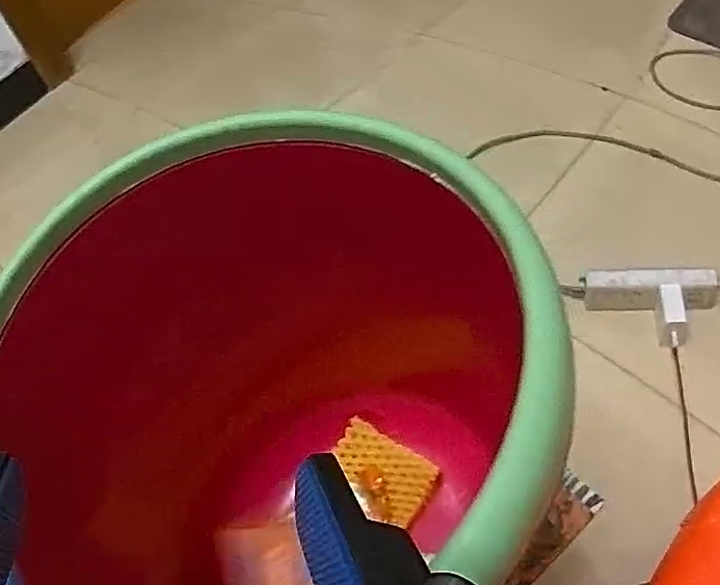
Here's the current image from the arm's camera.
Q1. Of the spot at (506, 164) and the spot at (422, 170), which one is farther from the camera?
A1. The spot at (506, 164).

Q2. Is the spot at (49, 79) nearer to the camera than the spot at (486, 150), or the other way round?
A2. The spot at (486, 150).

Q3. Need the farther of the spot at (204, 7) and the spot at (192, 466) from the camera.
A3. The spot at (204, 7).

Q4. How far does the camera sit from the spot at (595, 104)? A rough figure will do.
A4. 106 cm.

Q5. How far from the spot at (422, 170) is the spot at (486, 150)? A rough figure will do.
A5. 86 cm.

